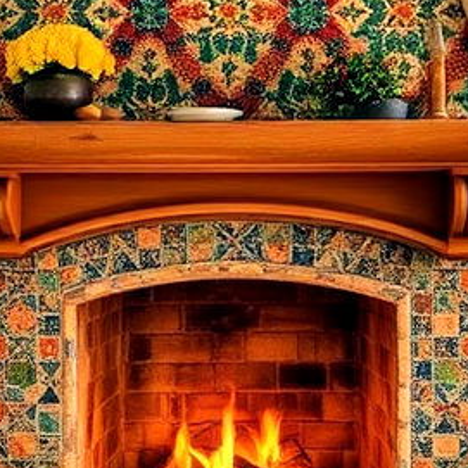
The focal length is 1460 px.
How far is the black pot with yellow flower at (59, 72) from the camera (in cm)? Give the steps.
Edges: (3, 70), (115, 70)
Real span ≈ 31.0 cm
Apparent span = 115 - 3 = 112 px
Distance = focal length × real span / apparent span = 1460 × 31.0 / 112 = 404.1 cm
